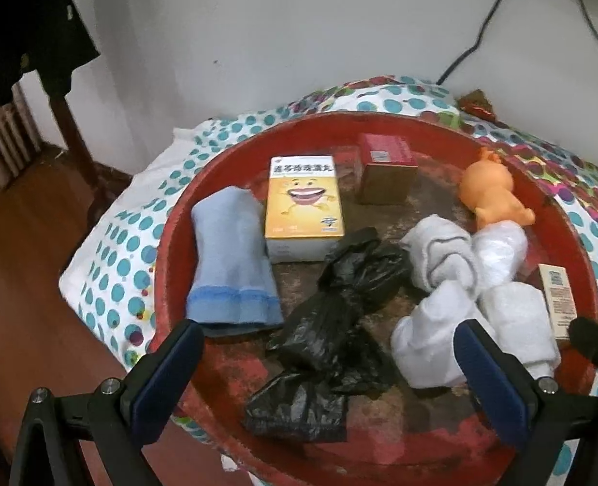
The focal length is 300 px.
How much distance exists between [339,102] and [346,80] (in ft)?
0.47

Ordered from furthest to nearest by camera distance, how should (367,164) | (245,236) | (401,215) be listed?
(401,215) → (367,164) → (245,236)

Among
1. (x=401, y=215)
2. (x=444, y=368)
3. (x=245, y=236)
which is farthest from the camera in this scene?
(x=401, y=215)

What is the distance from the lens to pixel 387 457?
0.417 ft

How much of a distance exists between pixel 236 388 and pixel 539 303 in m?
0.18

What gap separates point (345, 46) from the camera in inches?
15.76

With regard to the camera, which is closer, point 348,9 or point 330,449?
point 330,449

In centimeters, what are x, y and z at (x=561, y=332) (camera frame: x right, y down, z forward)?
(15.1, 5.4, 11.7)

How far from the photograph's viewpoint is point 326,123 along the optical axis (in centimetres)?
27.7

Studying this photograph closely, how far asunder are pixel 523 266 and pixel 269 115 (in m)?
0.51

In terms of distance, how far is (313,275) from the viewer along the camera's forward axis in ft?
0.67

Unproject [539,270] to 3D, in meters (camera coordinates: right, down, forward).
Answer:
(0.160, 0.020, 0.151)

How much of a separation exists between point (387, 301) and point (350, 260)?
4.1 cm

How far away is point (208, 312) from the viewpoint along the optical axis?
15.1cm

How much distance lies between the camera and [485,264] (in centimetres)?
16.5

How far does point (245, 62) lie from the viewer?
0.50 m

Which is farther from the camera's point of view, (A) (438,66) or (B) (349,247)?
(A) (438,66)

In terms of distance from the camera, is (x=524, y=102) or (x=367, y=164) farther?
(x=524, y=102)

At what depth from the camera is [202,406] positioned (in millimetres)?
117

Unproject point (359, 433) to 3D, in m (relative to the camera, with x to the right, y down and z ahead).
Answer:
(0.031, 0.106, 0.138)

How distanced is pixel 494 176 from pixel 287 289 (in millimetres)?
184

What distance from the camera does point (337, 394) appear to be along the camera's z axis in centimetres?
15.0

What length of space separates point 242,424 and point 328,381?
0.174 ft
